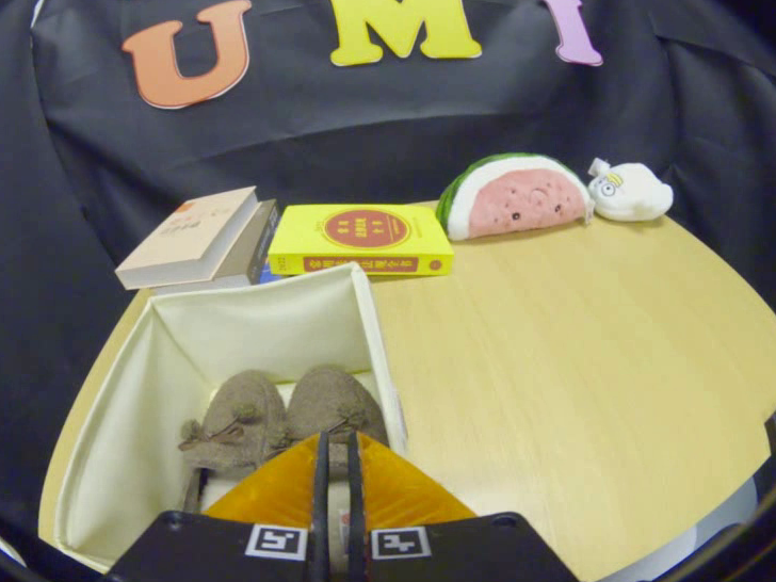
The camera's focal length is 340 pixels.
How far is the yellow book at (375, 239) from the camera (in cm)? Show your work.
True span ≈ 26.3 cm
Edges: (272, 239), (448, 239)
Apparent span = 448 - 272 = 176 px
Distance from the camera = focal length × true span / apparent span = 340 × 26.3 / 176 = 50.8 cm
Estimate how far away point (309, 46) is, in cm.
57.6
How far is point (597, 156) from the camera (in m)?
0.752
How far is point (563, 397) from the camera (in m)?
0.278
